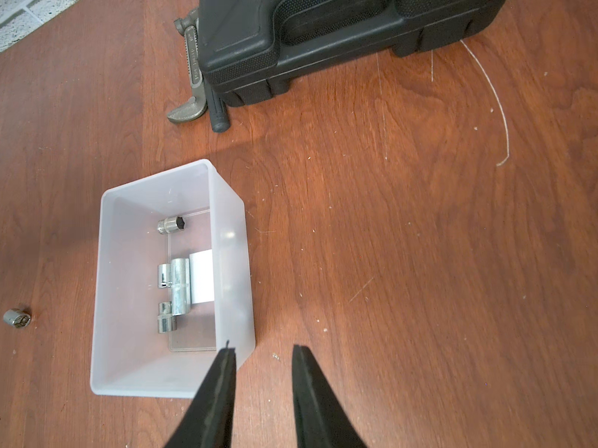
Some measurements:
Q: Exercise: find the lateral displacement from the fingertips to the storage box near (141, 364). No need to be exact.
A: Left 11 cm.
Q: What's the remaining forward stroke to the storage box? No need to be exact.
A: 8 cm.
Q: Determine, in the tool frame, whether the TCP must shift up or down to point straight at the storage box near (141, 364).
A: Down.
